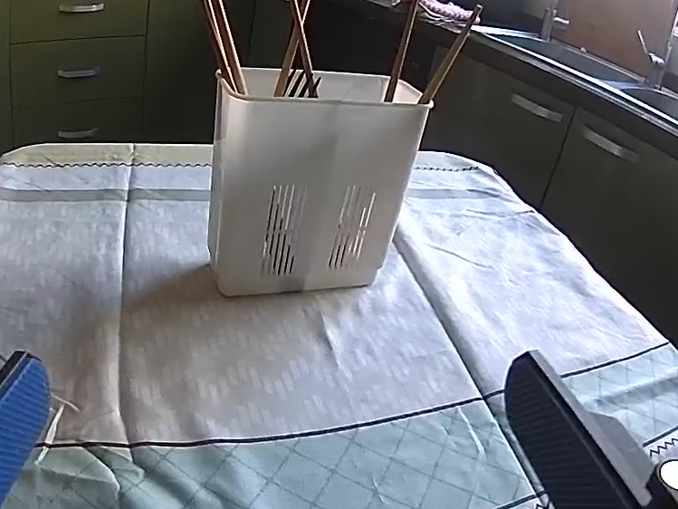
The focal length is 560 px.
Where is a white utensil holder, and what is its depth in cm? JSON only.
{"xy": [308, 177], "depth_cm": 37.0}
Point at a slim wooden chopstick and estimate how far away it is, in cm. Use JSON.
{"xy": [428, 100], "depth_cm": 37.0}
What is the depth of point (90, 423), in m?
0.290
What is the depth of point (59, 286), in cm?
39.1
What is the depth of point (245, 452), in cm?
29.2
